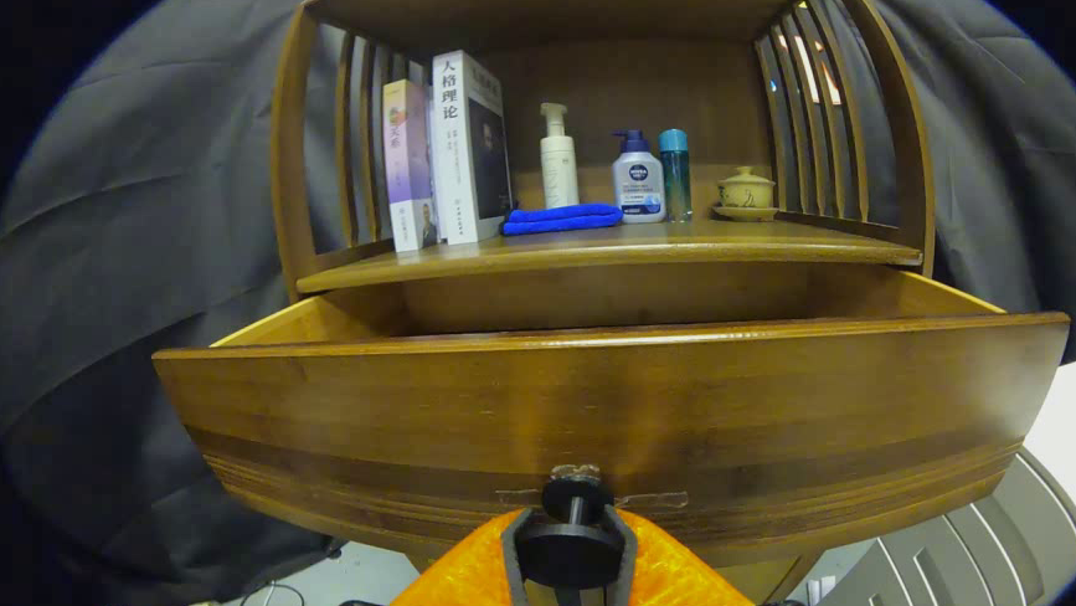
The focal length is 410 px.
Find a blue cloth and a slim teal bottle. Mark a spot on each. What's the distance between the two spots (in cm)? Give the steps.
Blue cloth: pixel (576, 215), depth ≈ 43.4 cm
Slim teal bottle: pixel (670, 140), depth ≈ 43.7 cm
Offset across the image ≈ 17.3 cm
Depth offset = 43.7 − 43.4 = 0.3 cm
Distance = √(offset across the image² + depth offset²) = √(17.3² + 0.3²) = 17.3 cm
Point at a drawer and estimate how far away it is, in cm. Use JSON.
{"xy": [797, 401], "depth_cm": 11.6}
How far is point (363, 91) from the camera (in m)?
0.336
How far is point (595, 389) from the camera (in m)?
0.119
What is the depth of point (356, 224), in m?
0.378
